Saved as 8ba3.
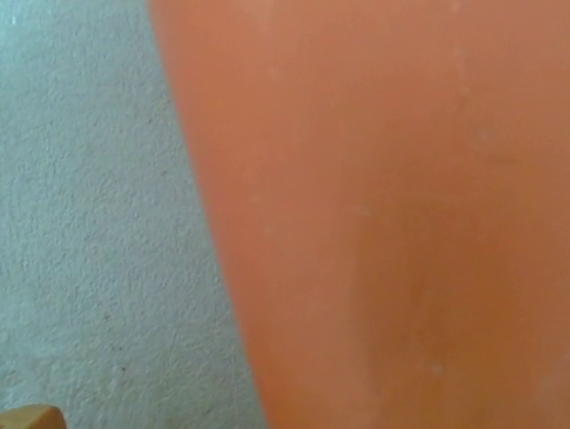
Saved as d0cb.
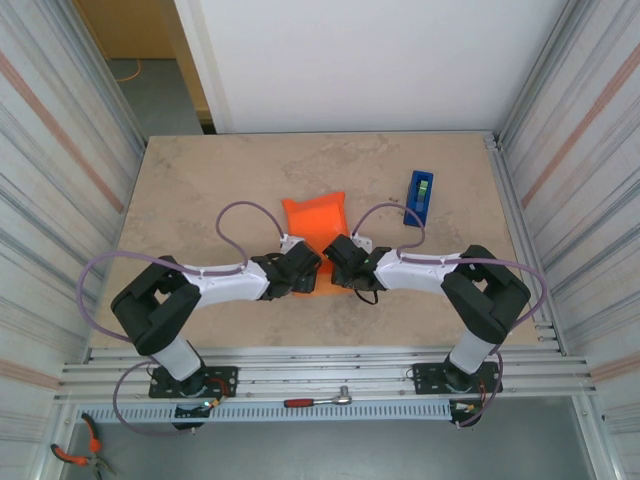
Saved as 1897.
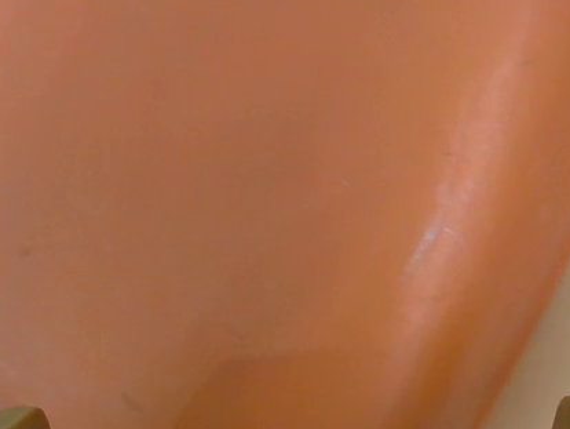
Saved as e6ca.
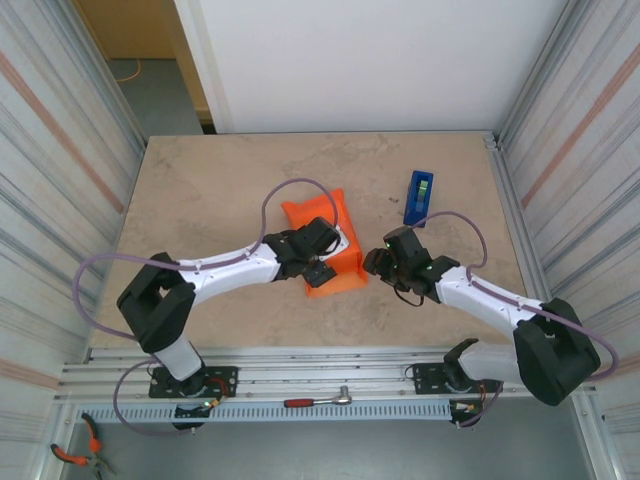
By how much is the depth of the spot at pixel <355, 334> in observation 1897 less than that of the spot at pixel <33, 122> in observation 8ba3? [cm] 2.9 cm
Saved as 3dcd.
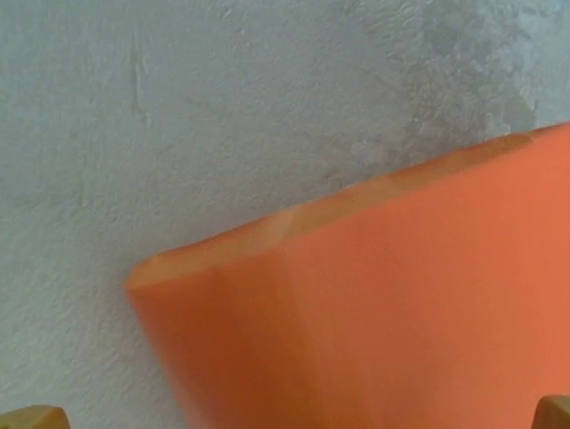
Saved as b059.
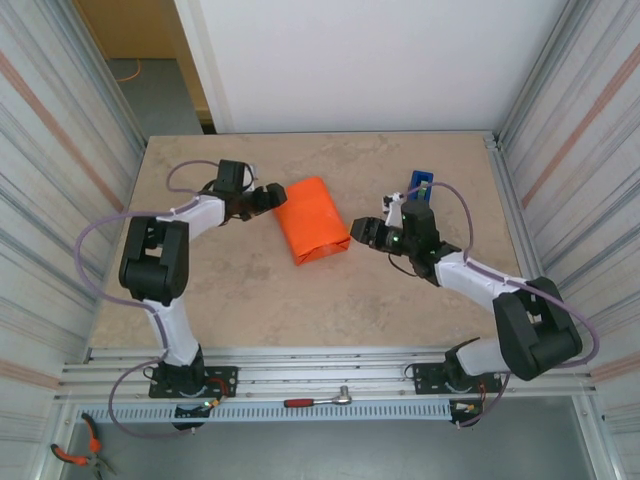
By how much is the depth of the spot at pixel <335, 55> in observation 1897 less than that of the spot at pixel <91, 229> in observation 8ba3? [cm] 2.1 cm
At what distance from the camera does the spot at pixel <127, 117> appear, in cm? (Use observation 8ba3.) around 11.7 cm
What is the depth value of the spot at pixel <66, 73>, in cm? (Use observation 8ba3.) around 11.9 cm
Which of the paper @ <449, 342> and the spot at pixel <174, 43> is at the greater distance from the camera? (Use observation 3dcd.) the spot at pixel <174, 43>
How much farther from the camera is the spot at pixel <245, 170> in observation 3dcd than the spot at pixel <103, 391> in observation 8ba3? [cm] 5.1 cm
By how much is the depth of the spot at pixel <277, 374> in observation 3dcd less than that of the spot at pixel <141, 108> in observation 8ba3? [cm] 2.8 cm
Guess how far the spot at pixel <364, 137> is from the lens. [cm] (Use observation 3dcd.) around 18.6 cm
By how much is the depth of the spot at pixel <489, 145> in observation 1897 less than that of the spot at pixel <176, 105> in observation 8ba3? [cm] 3.0 cm
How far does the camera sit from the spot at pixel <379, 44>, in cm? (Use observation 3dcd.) around 19.3 cm
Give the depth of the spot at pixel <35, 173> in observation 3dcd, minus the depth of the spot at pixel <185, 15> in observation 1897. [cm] 2.6 cm
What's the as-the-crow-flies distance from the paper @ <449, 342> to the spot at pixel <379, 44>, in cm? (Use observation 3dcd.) around 12.4 cm
